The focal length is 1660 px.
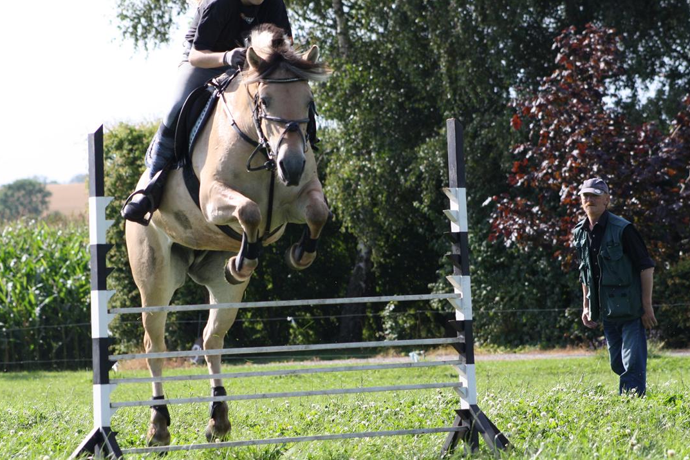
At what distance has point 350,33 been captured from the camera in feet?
110

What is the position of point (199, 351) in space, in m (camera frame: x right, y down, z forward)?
(-0.79, 0.66, 9.01)

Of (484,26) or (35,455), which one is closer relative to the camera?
(35,455)

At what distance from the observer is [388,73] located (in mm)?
31784

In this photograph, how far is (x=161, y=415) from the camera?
1118cm

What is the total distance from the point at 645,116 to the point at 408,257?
8.78 meters

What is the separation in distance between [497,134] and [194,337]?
26.3 ft

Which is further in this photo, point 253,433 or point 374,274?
point 374,274

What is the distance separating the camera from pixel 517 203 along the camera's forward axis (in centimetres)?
2503

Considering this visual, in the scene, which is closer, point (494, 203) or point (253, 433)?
point (253, 433)

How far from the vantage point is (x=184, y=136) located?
11.3 metres

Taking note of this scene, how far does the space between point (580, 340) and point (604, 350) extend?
2.84 metres

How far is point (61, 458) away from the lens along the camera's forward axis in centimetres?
895

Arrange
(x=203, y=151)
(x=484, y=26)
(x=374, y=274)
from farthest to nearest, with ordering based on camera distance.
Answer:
(x=374, y=274), (x=484, y=26), (x=203, y=151)

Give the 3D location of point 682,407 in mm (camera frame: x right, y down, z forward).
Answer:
(2378, 1249, 11714)

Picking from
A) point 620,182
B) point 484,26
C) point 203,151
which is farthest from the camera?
point 484,26

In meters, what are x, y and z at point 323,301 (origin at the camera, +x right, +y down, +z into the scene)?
(-0.12, 0.40, 9.31)

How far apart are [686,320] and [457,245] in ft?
63.1

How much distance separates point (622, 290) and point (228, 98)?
13.7ft

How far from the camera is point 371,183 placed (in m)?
31.8

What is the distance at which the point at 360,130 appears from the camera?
3169 centimetres

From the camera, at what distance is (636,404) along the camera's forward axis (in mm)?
11869

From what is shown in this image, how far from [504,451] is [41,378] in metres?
19.9
